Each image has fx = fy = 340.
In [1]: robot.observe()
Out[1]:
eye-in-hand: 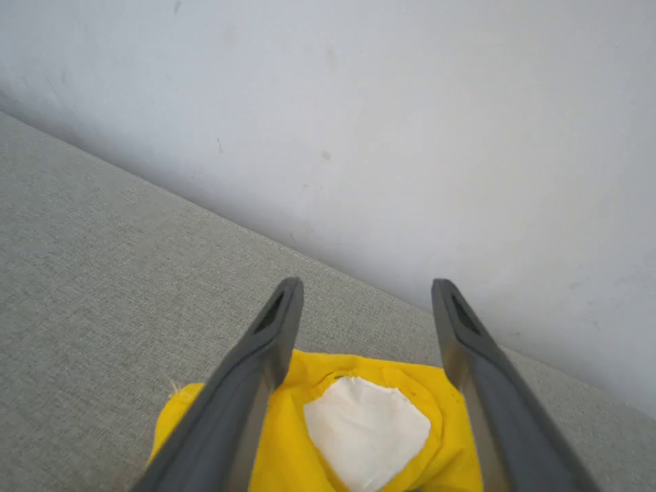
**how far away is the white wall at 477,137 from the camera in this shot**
Roughly 24.3 cm.

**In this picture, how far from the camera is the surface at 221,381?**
Roughly 7.3 cm.

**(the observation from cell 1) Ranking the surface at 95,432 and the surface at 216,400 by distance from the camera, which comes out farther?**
The surface at 95,432.

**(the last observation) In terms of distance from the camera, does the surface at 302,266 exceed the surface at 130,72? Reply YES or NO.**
NO.

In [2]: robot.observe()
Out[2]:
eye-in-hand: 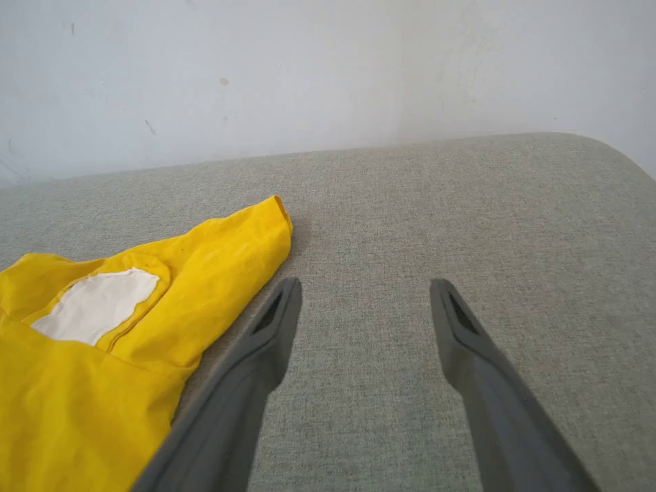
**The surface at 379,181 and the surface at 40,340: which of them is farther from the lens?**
The surface at 379,181.

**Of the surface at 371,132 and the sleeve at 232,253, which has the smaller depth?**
The sleeve at 232,253.

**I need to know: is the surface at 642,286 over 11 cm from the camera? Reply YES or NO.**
YES.

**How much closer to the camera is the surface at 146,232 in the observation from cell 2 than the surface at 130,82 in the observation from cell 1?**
8.3 cm.

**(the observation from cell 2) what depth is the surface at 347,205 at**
Roughly 27.7 cm.

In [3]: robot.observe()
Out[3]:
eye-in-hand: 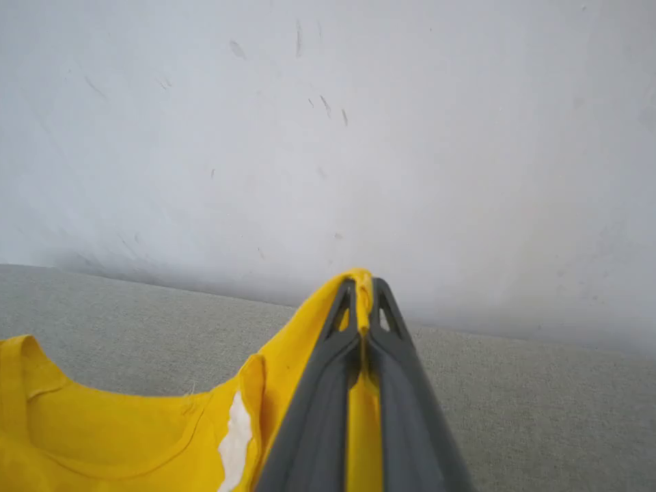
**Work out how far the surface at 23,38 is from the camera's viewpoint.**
Roughly 39.3 cm.

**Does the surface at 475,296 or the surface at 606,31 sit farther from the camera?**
The surface at 475,296.

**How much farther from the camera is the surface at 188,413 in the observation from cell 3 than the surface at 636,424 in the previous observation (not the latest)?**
15.6 cm.

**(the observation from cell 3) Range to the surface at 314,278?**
Roughly 49.9 cm.

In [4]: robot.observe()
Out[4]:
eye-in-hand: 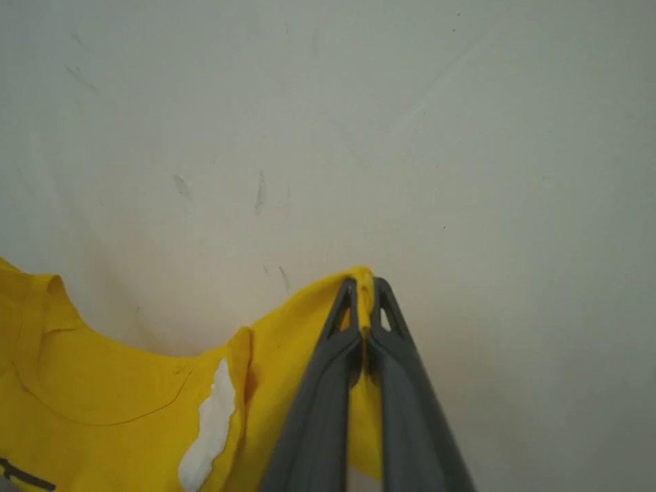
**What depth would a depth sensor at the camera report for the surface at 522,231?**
Roughly 14.3 cm.

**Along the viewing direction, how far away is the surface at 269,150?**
Roughly 18.4 cm.

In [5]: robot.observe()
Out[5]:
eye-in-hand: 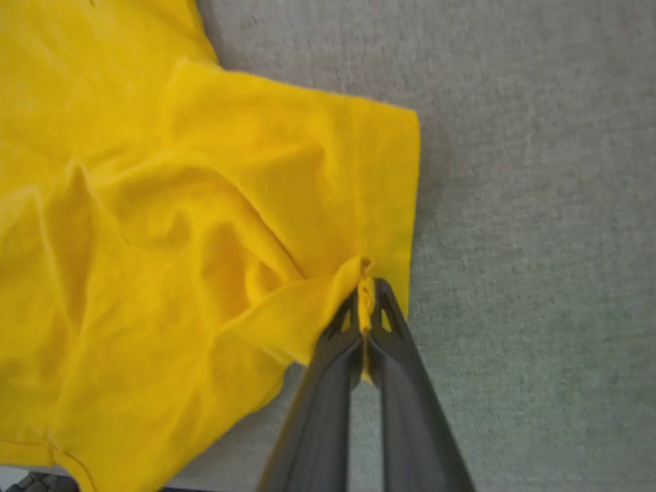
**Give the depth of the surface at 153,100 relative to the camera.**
Roughly 12.8 cm.

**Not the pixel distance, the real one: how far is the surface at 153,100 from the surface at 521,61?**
Roughly 12.7 cm.

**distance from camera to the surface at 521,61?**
Roughly 9.9 cm.

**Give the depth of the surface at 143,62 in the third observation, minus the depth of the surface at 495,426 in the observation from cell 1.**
30.2 cm.

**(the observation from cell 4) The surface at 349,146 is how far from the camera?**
Roughly 16.4 cm.

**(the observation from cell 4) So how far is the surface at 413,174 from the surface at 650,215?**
Roughly 9.8 cm.

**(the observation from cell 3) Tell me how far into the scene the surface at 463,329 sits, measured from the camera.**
Roughly 45.8 cm.

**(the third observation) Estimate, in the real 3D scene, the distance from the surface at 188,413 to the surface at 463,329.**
Roughly 34.7 cm.

